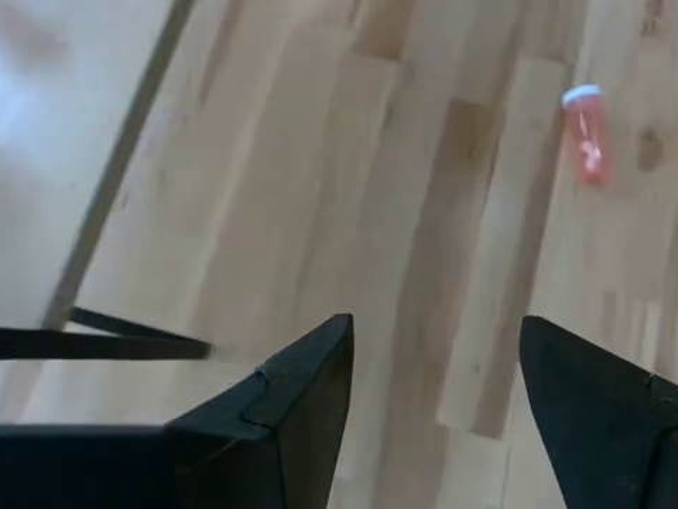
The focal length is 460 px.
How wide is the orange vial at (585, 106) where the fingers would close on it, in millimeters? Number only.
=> 26
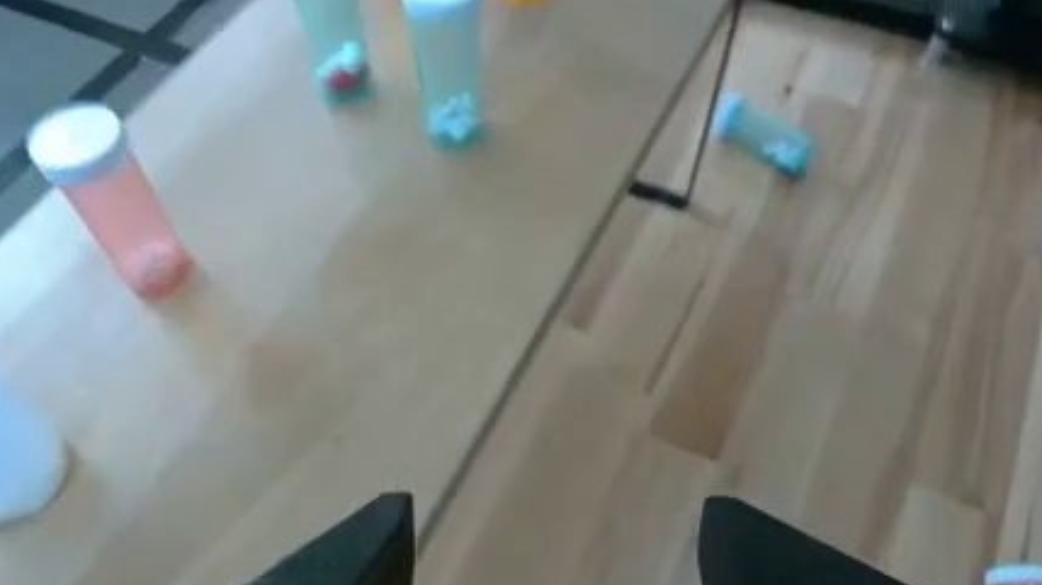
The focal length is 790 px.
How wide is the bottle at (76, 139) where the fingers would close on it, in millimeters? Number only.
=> 24
